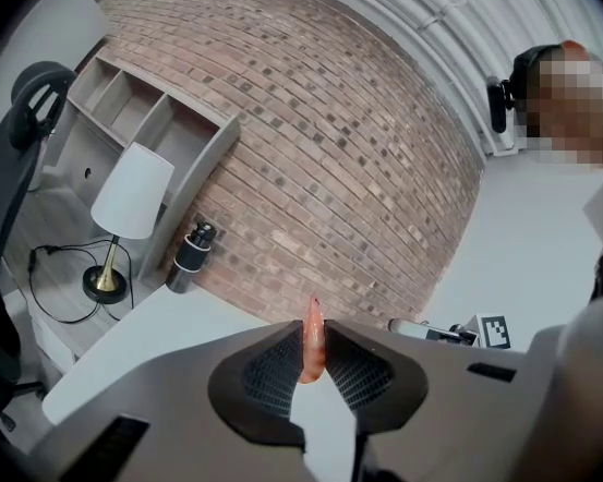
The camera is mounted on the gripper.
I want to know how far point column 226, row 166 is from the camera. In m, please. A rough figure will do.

about 0.55 m

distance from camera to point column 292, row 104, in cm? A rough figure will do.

about 55 cm

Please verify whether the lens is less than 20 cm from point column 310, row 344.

yes

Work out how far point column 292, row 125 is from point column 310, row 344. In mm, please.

about 703 mm

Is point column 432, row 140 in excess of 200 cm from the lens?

no

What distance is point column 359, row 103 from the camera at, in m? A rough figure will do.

about 0.60 m

